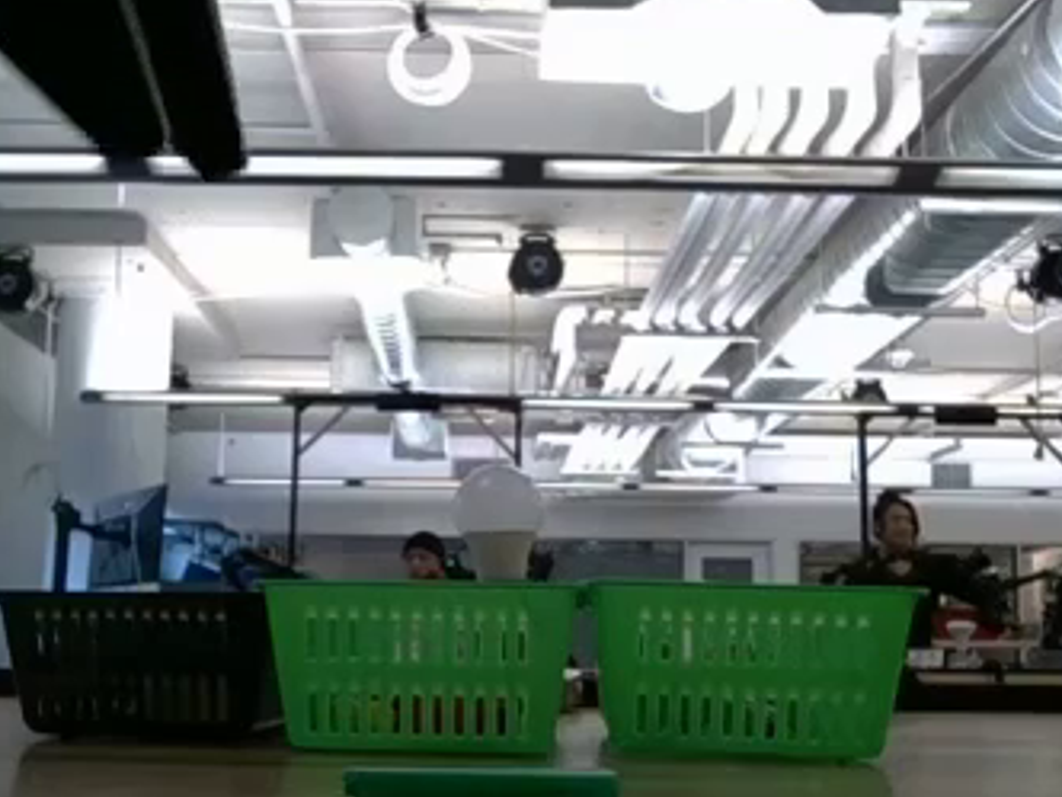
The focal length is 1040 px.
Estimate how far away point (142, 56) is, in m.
0.172
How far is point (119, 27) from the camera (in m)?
0.169
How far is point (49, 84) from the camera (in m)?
0.172
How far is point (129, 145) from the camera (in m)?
0.178
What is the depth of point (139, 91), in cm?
17.4
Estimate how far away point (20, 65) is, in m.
0.170
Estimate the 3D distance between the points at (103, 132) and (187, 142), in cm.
6.2
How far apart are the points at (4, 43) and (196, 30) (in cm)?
7.2
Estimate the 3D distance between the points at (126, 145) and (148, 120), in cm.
0.6
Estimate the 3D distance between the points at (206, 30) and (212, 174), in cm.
3.0
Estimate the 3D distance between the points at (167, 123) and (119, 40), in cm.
1.4
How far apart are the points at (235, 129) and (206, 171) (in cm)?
1.1
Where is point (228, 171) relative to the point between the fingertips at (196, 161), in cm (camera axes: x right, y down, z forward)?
0.0, -0.8, 2.7
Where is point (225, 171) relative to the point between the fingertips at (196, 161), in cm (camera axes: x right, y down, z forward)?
-0.1, -0.8, 2.7
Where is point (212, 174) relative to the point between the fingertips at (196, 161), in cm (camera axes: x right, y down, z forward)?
-0.4, -0.7, 2.7
